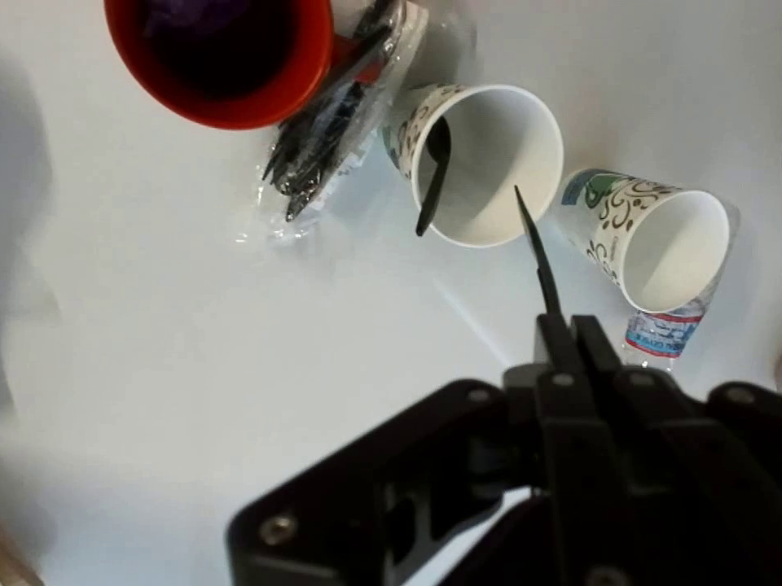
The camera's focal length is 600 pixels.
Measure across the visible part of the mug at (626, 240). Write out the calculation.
Physical size ≈ 12.0 cm
Edge pixels: (558, 226), (723, 262)
Size in the image = √((723 - 558)² + (262 - 226)²) = 169 px
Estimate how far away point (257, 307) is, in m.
0.419
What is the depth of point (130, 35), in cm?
24.6
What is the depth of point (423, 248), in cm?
45.0
